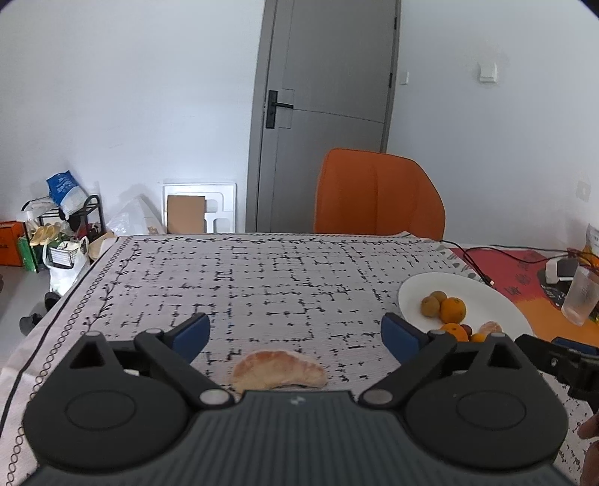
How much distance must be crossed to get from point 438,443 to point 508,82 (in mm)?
1226

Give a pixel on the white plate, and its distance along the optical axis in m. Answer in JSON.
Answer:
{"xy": [497, 302], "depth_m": 0.328}

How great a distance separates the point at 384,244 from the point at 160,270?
1.347ft

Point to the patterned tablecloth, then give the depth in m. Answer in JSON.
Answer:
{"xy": [262, 276], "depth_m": 0.391}

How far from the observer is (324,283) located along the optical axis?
39.2 cm

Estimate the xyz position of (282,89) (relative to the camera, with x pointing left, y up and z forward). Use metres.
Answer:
(0.088, 0.933, 1.422)

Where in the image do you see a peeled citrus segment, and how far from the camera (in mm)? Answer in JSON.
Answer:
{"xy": [279, 369], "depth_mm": 235}

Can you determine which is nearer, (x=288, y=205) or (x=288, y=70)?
(x=288, y=70)

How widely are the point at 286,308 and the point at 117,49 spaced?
1838 millimetres

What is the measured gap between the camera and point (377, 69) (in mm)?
1449

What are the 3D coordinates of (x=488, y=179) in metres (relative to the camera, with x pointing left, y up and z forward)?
(-0.768, 0.284, 0.904)

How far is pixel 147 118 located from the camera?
1342mm

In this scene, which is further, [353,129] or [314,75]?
[353,129]

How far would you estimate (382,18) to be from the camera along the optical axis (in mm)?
1281

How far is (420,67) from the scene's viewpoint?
3.997ft

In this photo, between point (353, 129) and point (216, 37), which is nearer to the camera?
point (216, 37)

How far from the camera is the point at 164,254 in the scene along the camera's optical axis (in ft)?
1.384

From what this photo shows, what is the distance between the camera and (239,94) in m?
1.400

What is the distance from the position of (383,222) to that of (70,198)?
1.707 metres

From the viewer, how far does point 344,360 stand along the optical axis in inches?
10.55
